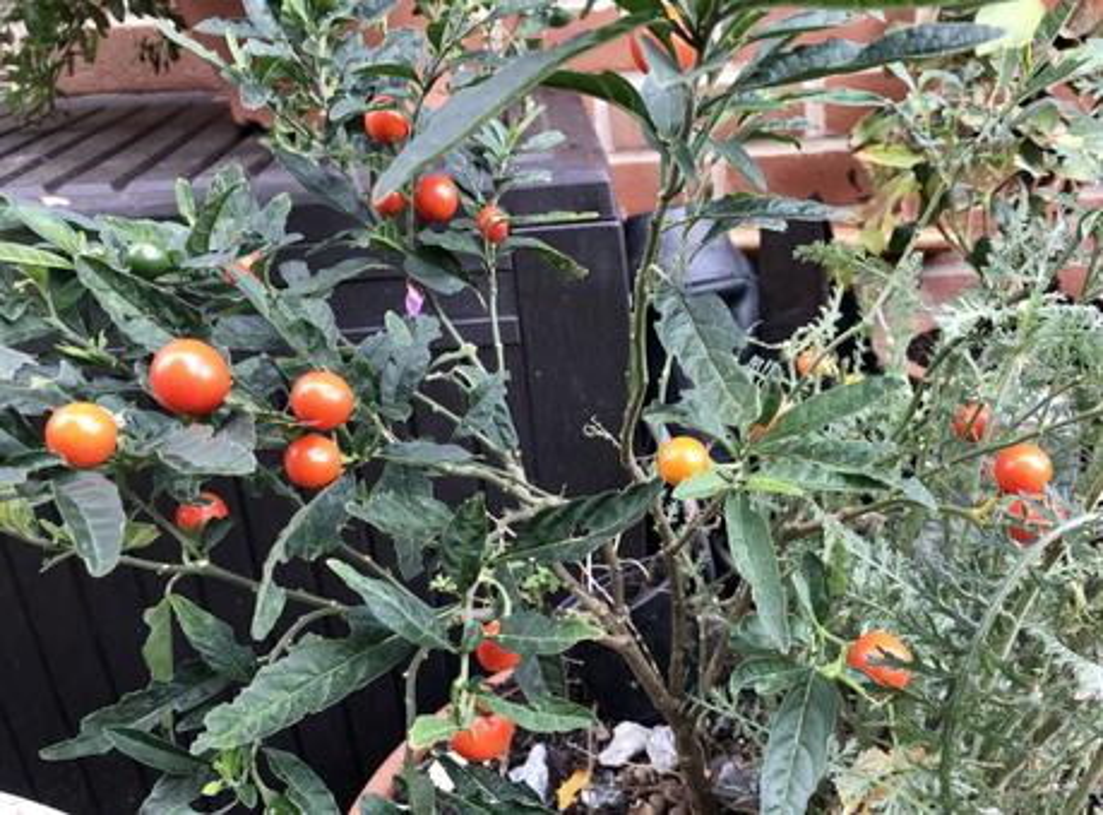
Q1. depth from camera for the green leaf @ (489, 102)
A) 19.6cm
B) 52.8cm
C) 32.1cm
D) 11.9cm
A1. C)

